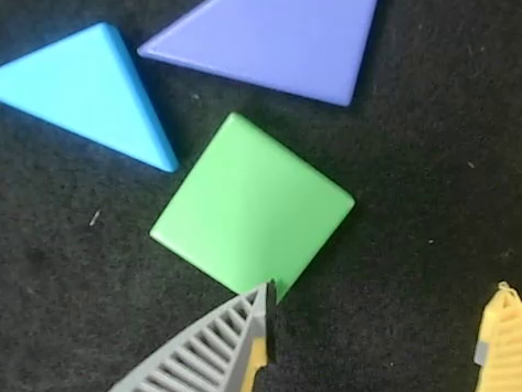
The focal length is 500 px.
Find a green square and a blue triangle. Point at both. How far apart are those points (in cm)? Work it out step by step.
Green square: at (249, 208), depth ≈ 11.6 cm
Blue triangle: at (87, 92), depth ≈ 10.8 cm
Gap across the image ≈ 4.2 cm
Depth gap = 11.6 - 10.8 = 0.8 cm
Total distance = sqrt(gap across the image^2 + depth gap^2) = sqrt(4.2^2 + 0.8^2) = 4.3 cm
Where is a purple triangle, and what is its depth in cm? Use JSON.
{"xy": [285, 25], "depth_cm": 10.5}
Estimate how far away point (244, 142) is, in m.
0.112
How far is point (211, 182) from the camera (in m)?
0.115
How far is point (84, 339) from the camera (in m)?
0.136
